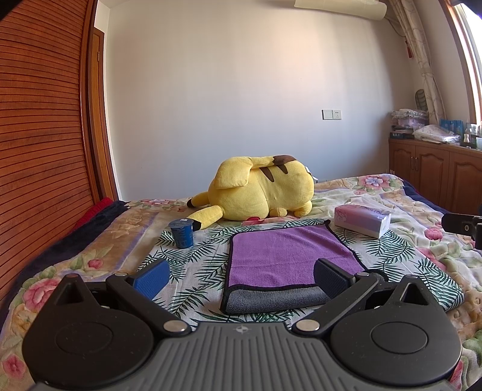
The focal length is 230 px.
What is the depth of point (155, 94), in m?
1.57
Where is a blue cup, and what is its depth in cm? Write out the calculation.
Location: (181, 233)
Opposite edges: (172, 233), (192, 233)
Apparent size = 192 − 172 = 20 px
Real size ≈ 5.3 cm
Depth = focal length × real size ÷ apparent size = 230 × 5.3 ÷ 20 = 61.0 cm
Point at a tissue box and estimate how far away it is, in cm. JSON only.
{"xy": [361, 220], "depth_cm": 54.3}
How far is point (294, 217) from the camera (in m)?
0.80
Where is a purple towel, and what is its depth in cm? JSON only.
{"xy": [286, 256], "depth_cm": 49.3}
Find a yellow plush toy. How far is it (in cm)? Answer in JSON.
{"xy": [262, 192], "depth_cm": 76.9}
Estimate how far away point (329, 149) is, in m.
1.72
